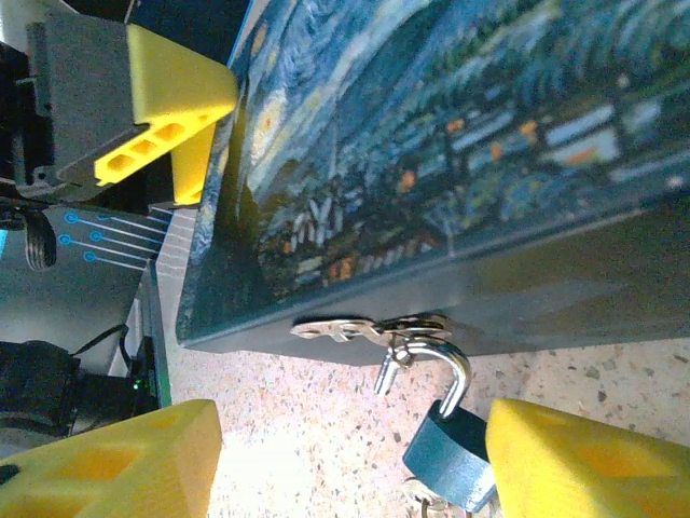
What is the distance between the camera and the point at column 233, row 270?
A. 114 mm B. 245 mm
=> A.
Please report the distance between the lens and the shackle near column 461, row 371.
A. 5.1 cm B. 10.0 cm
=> B.
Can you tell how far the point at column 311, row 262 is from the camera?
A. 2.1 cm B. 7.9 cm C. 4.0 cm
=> B.
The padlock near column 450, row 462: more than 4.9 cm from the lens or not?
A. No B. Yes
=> B.
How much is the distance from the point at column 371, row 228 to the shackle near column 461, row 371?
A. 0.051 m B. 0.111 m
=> A.
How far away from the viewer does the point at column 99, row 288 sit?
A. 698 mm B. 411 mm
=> A.
